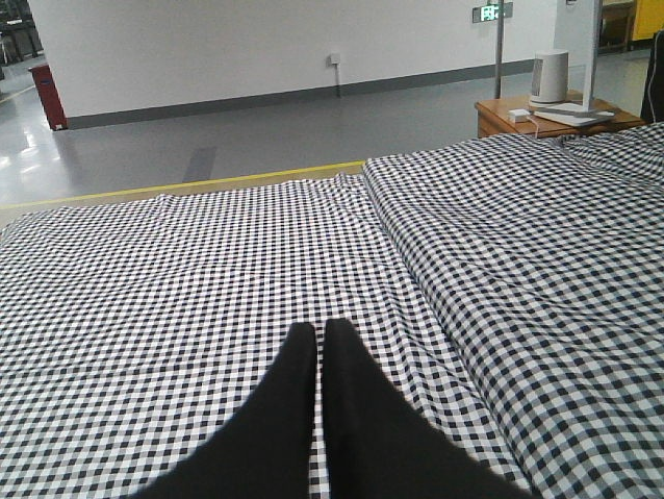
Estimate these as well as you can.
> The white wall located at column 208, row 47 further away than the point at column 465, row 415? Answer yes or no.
Yes.
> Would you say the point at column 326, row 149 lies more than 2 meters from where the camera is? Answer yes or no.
Yes.
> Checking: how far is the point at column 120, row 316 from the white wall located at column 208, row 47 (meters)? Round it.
3.86 meters.
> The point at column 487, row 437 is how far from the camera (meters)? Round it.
0.64 meters.
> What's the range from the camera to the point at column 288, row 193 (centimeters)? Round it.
140 centimeters.
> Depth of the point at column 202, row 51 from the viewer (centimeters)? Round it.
429 centimeters.
